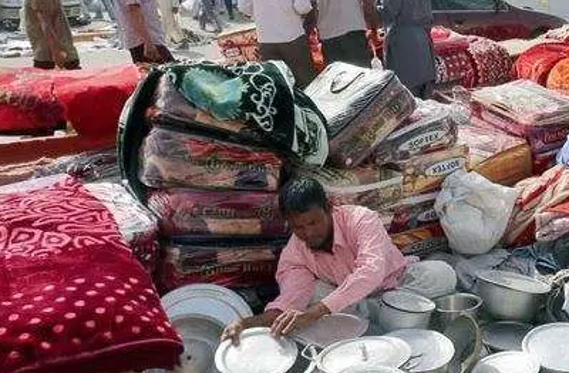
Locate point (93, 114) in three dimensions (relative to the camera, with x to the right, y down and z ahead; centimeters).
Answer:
(-131, -49, 457)

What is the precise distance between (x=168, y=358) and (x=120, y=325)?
20cm

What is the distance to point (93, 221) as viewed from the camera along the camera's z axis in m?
2.74

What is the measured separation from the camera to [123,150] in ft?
11.4

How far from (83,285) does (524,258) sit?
243 cm

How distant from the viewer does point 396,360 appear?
2326mm

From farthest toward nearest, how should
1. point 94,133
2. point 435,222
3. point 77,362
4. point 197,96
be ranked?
1. point 94,133
2. point 435,222
3. point 197,96
4. point 77,362

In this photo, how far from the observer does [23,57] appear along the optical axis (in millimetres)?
12215

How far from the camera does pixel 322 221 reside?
278cm

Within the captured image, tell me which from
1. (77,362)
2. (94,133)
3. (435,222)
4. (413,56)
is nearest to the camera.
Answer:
(77,362)

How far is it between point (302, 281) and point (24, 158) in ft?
11.0

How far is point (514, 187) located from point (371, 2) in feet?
7.27

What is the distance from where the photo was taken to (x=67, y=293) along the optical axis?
2218mm

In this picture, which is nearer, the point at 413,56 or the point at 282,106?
the point at 282,106

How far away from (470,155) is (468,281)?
111 centimetres

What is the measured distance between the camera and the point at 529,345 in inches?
110

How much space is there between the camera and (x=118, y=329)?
2175 mm

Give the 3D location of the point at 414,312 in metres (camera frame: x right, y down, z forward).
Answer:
(0.56, 0.54, 2.74)

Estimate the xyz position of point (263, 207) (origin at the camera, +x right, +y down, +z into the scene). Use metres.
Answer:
(-0.10, 0.11, 3.31)

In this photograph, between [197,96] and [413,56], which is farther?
[413,56]

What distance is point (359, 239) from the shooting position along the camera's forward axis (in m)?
2.91

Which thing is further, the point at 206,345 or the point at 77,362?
the point at 206,345

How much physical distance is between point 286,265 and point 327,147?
730 mm
